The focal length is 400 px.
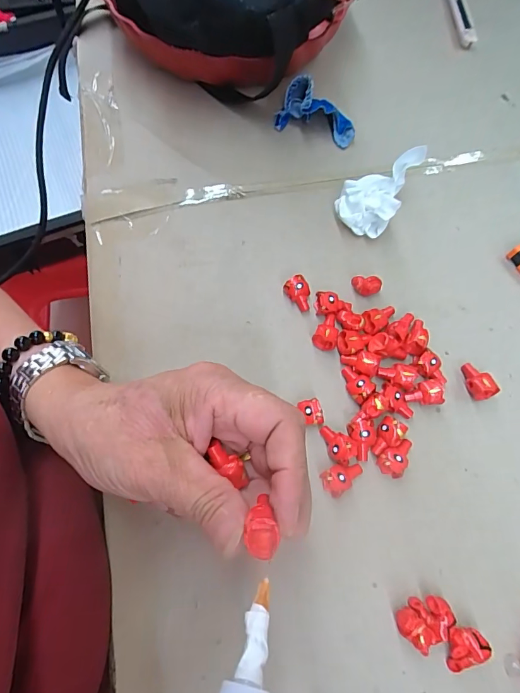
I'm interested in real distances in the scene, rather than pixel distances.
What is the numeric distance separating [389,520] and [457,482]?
5.2 cm

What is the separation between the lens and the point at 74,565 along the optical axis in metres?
0.228

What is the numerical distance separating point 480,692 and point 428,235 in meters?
0.295

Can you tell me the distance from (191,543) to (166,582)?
25 mm

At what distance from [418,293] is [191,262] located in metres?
0.172

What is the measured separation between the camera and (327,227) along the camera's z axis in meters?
0.318

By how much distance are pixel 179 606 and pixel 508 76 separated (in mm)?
536

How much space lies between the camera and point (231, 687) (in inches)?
4.93

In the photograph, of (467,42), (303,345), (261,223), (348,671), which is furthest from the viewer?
(467,42)

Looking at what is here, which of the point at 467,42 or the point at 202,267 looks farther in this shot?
the point at 467,42

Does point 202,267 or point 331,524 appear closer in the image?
point 331,524

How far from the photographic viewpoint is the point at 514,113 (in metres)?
0.389

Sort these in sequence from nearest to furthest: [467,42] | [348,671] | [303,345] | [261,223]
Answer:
[348,671], [303,345], [261,223], [467,42]

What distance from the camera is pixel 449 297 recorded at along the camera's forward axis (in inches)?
11.88

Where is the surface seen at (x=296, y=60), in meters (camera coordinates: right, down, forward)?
(0.033, -0.252, 0.356)

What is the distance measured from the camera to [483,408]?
0.276 meters

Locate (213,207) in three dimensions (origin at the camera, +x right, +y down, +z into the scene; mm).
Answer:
(-38, -113, 330)

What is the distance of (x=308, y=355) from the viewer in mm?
285

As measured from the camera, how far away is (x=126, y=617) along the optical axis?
23.1 cm

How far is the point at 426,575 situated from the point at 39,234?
568mm

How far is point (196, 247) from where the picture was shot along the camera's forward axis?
12.39 inches

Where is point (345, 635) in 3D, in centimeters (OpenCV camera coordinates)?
(4.7, 16.0, 22.4)

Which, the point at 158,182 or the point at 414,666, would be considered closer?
the point at 414,666
